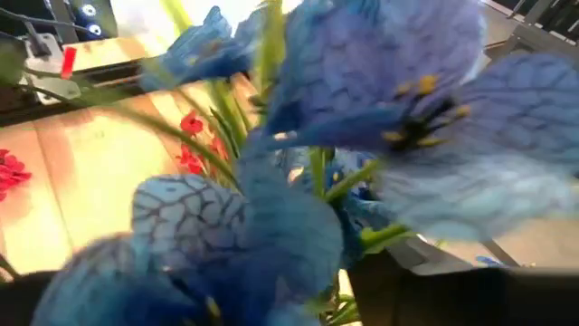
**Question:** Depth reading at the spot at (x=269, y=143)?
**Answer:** 78 millimetres

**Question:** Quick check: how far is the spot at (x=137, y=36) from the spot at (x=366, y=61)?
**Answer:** 670 millimetres

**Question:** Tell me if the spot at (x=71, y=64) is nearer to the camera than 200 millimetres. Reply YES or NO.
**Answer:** NO

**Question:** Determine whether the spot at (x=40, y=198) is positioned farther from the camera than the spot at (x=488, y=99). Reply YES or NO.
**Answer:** YES

